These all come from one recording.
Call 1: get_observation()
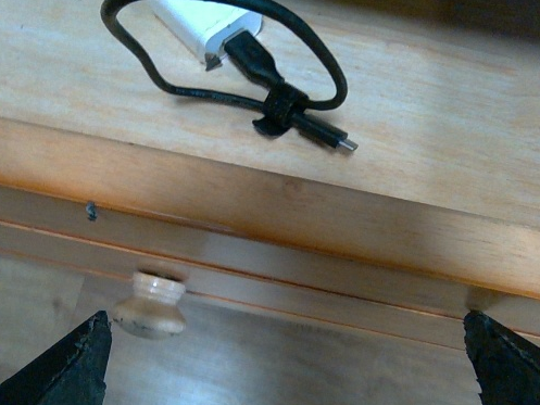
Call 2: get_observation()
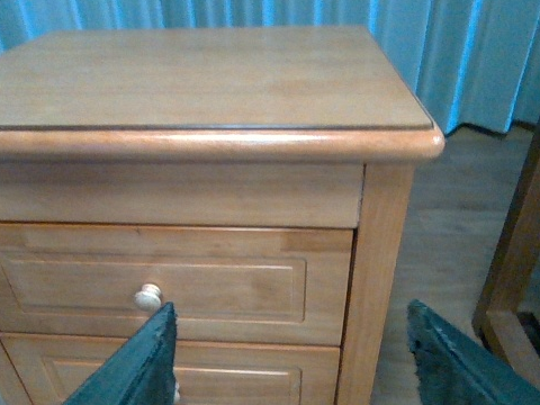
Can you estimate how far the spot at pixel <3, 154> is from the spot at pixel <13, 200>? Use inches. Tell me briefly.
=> ~2.0 inches
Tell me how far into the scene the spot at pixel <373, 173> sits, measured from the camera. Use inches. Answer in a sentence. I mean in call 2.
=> That's 13.5 inches.
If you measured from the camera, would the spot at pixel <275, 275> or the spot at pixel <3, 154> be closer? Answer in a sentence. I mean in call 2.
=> It's the spot at pixel <3, 154>.
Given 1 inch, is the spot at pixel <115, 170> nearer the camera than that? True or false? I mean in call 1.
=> false
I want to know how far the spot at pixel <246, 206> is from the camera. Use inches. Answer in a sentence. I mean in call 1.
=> I'd estimate 3.2 inches.
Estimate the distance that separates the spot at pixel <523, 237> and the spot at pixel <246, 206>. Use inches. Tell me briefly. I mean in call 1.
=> roughly 2.2 inches
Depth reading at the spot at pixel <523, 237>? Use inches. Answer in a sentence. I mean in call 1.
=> The depth is 3.5 inches.
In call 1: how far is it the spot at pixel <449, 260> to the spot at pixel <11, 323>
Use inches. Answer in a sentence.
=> The distance is about 18.7 inches.
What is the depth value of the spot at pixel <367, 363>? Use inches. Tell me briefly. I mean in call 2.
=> About 18.2 inches.
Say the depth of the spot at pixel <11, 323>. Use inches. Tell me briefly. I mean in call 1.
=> About 17.0 inches.
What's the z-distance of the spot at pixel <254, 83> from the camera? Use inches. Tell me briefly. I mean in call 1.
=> 8.5 inches from the camera.
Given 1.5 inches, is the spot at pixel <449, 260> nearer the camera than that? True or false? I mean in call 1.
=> false
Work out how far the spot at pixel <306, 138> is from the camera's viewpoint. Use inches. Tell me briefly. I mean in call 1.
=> Roughly 8.2 inches.
